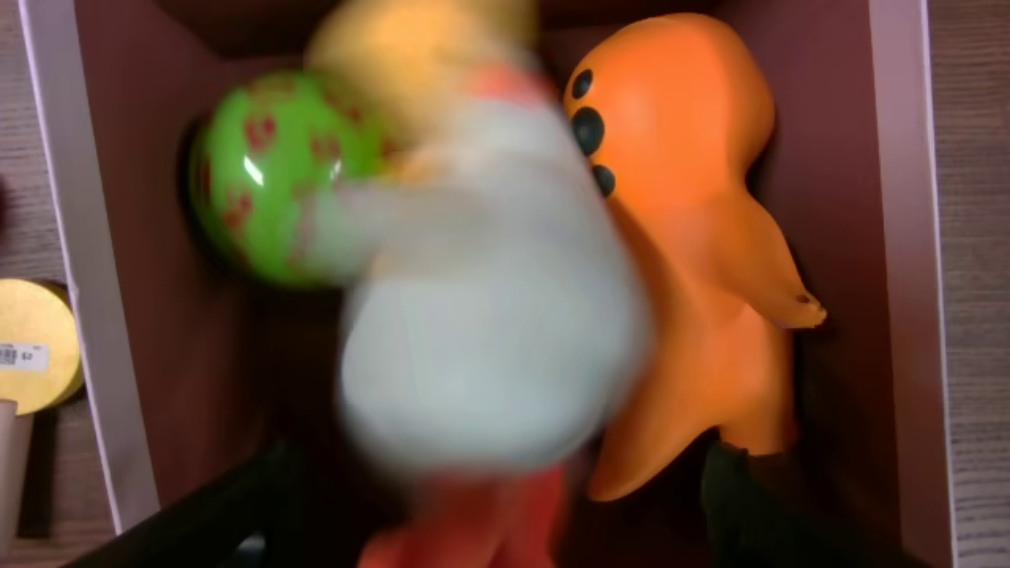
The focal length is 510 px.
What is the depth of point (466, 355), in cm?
11.3
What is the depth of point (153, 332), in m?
0.122
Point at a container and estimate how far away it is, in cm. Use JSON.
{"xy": [71, 284], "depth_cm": 10.7}
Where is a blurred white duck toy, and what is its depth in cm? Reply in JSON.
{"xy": [474, 316], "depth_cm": 11.4}
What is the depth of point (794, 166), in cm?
15.8
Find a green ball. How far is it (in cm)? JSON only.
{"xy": [253, 198], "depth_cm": 13.0}
